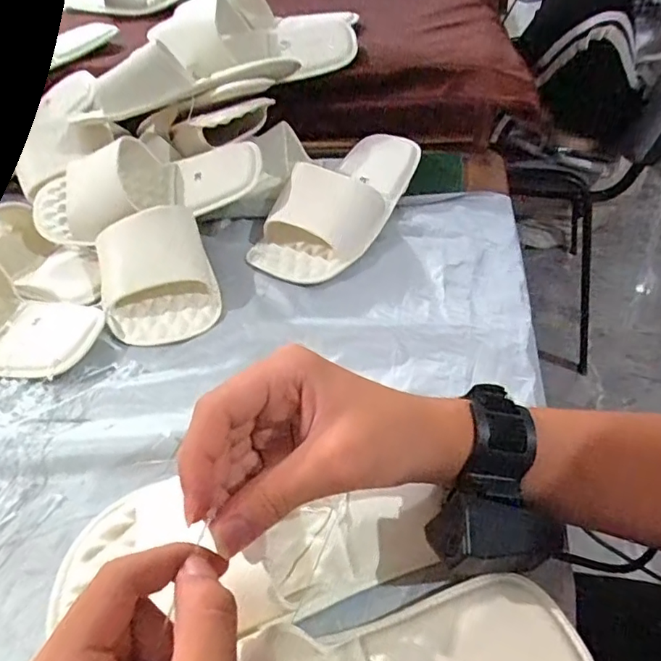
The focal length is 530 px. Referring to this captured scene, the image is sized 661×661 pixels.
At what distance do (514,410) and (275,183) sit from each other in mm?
368

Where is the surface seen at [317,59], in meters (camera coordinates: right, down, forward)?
(-0.015, -0.328, 0.643)

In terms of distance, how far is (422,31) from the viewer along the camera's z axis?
0.703m

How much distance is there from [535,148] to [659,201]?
37.69 inches

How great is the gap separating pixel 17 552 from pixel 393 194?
1.450ft

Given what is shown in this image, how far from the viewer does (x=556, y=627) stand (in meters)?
0.264

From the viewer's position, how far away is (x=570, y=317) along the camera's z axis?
139.8 centimetres

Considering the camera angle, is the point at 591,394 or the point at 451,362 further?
the point at 591,394

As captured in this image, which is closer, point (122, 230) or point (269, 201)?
point (122, 230)

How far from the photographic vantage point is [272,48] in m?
0.647

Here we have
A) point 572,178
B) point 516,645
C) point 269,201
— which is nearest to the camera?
point 516,645

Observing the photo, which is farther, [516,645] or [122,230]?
[122,230]

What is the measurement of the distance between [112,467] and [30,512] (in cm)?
5.6

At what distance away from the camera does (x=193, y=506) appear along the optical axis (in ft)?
0.759

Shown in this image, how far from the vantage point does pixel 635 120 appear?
96.8cm

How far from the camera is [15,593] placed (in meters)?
0.308

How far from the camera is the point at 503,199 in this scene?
571 mm

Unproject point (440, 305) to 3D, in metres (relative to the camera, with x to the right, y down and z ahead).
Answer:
(0.093, -0.021, 0.452)

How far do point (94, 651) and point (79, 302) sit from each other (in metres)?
0.361

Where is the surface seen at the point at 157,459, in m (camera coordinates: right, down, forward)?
(-0.115, 0.086, 0.353)

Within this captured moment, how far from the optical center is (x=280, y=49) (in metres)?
0.645

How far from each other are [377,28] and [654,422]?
0.572m

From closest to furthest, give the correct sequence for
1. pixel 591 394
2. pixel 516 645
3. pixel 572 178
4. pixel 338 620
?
pixel 516 645, pixel 338 620, pixel 572 178, pixel 591 394
